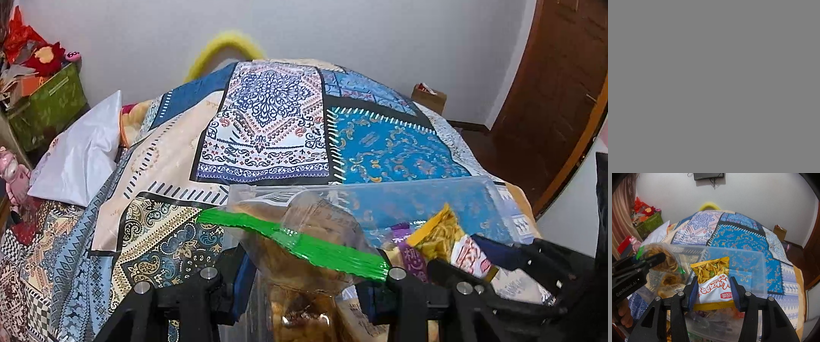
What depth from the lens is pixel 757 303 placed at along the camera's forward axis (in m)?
0.06

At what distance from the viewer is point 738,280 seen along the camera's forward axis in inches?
7.20

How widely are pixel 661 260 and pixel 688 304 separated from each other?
0.09m

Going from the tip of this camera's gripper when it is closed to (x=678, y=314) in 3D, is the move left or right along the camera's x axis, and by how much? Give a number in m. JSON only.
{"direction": "left", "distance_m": 0.030}

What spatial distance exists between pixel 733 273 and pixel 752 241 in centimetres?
16.1

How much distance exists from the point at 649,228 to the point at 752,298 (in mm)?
1558

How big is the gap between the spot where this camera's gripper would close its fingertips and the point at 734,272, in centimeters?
8.3

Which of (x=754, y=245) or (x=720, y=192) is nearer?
(x=754, y=245)

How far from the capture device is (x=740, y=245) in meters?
0.24

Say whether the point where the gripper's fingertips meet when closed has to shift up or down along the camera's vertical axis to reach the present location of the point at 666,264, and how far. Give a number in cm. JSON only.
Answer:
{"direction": "up", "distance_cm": 2.6}

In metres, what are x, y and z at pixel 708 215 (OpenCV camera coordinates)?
(-0.025, -0.225, 0.368)

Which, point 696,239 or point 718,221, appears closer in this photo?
point 696,239

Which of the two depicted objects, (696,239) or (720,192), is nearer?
(696,239)

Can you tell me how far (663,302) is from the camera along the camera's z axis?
6.2 cm

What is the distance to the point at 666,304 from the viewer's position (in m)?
0.06

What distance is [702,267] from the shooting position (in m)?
0.12

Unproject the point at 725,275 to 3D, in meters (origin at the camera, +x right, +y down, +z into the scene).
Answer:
(0.017, 0.023, 0.113)

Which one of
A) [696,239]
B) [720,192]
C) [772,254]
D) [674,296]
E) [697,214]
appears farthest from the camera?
[720,192]

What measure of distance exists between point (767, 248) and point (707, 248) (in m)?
0.22

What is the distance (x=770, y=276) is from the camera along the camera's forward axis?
0.17 m

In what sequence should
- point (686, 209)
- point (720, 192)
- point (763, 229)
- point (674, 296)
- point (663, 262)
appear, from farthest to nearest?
point (686, 209) → point (720, 192) → point (763, 229) → point (663, 262) → point (674, 296)

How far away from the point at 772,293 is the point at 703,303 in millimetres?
168

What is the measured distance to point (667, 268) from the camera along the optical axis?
14.0 cm

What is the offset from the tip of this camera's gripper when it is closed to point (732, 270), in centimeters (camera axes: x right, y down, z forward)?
(4.6, -0.7, 7.1)

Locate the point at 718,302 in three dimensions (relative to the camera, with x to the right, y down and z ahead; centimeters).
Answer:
(0.6, 5.4, 9.1)

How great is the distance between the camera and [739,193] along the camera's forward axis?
761 mm

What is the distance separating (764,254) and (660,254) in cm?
26.9
